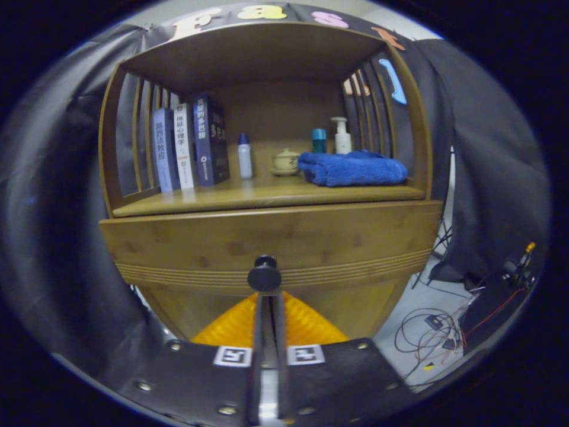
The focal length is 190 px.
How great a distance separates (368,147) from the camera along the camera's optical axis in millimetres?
425

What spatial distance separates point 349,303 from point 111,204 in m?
0.485

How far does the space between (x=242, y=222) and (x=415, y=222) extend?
0.254m

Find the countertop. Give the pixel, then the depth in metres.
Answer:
[268,195], 0.257 metres

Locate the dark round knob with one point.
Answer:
(264, 275)

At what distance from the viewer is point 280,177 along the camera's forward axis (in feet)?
1.536

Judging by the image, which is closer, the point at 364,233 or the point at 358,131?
the point at 364,233

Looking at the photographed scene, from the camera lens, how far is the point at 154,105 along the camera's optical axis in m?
0.351

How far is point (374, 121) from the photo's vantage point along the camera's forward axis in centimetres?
36.5

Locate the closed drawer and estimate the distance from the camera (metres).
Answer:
(268, 247), 0.243 metres

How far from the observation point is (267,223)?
232 mm

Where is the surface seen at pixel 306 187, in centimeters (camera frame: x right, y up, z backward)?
(3.4, 4.6, -30.0)

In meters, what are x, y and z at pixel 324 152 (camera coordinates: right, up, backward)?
(0.105, 0.182, -0.477)

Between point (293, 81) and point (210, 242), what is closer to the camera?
point (210, 242)

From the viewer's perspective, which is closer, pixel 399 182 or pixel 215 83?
pixel 399 182

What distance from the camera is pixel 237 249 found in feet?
0.794

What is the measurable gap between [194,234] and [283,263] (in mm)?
129

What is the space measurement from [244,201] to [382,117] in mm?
357

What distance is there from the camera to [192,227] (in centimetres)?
22.8

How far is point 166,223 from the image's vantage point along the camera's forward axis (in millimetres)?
224
